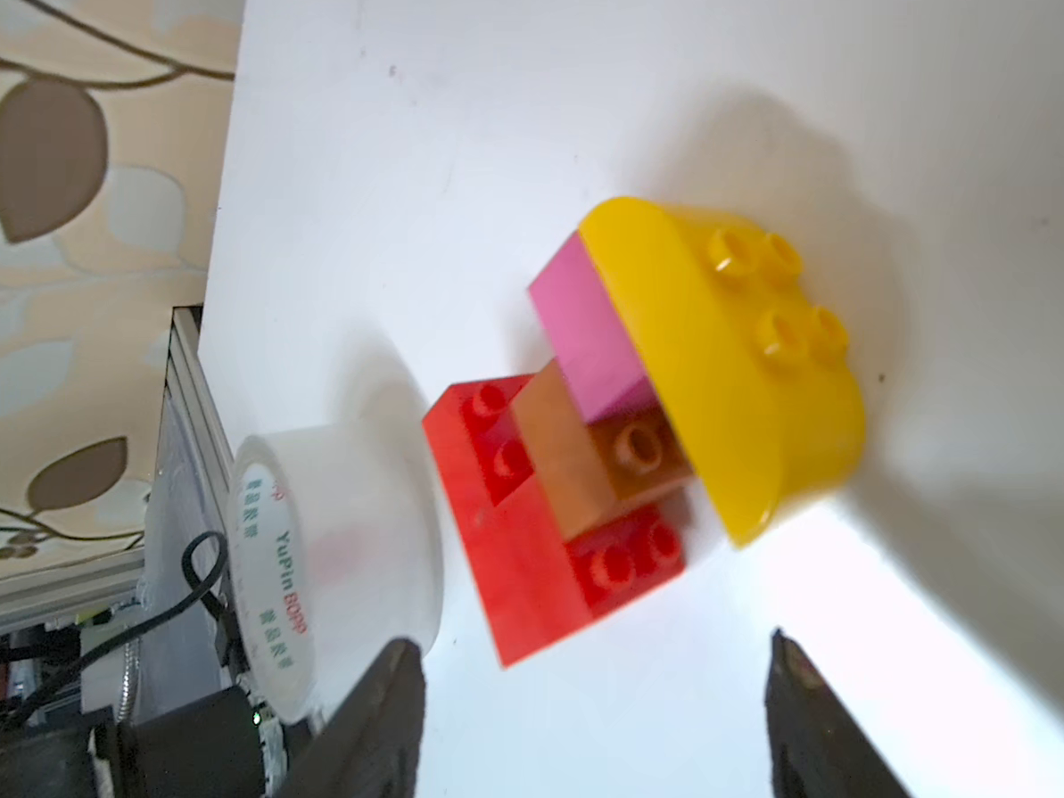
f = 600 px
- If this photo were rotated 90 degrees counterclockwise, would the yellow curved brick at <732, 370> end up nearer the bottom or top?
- top
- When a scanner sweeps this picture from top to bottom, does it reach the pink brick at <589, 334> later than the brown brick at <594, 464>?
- no
